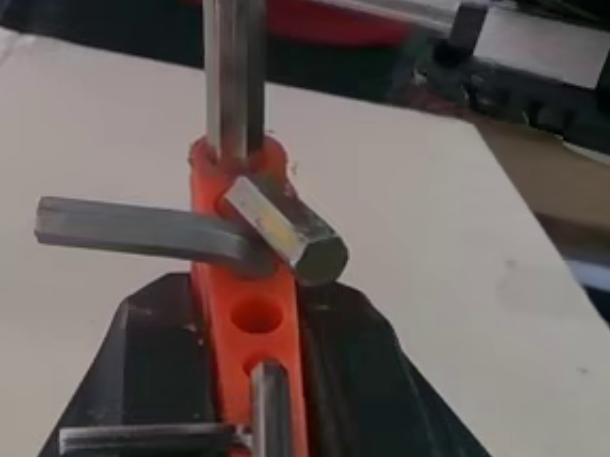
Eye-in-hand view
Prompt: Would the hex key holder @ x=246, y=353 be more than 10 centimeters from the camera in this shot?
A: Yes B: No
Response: B

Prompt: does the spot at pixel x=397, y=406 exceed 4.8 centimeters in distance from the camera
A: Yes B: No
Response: A

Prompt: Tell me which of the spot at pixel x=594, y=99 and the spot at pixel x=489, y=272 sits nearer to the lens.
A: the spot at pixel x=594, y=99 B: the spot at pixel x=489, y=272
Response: A

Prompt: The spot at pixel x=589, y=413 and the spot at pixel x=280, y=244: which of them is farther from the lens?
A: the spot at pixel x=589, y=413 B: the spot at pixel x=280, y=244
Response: A

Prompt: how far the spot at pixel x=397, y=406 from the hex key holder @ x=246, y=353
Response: 1.3 centimeters.

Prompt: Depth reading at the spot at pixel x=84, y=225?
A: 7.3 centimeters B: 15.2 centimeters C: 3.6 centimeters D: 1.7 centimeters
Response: A

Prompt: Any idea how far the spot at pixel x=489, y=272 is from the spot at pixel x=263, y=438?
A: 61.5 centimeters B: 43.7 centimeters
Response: B

